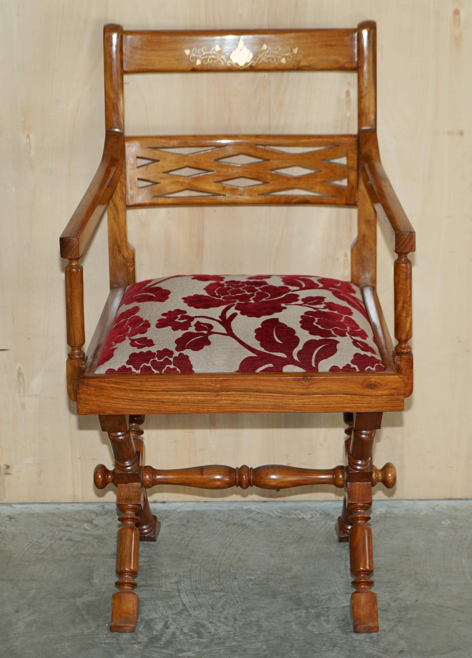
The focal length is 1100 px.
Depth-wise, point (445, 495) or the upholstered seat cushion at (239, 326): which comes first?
the upholstered seat cushion at (239, 326)
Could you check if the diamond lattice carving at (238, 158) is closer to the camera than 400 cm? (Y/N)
Y
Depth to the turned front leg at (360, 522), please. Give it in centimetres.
approximately 194.0 cm
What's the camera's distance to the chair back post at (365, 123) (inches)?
approximately 80.7 in
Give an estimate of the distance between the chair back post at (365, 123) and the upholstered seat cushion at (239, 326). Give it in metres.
approximately 0.521 m
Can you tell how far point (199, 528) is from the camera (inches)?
approximately 87.1 in
